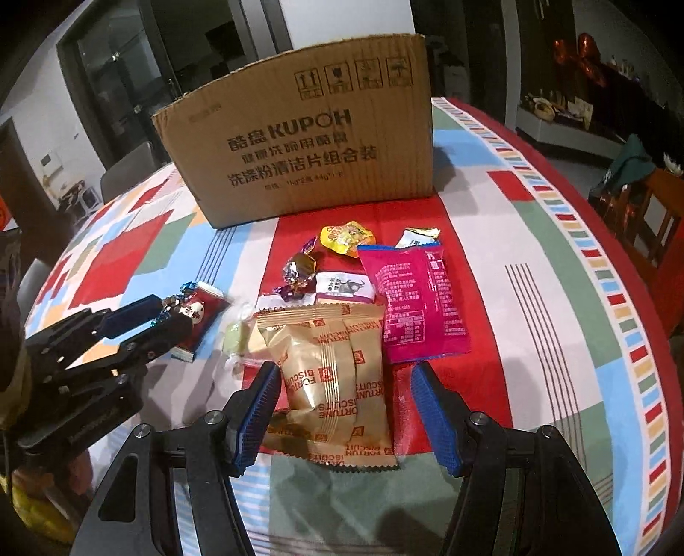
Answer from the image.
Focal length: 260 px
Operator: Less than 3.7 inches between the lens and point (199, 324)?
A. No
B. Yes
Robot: A
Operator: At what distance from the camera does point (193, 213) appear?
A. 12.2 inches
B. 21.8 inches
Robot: A
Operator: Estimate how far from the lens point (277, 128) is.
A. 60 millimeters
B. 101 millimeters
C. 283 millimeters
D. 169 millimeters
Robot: D
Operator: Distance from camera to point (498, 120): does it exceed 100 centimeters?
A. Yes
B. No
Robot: A
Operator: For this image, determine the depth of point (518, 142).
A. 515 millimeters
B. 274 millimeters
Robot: B
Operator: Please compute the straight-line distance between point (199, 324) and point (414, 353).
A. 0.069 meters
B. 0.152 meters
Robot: B
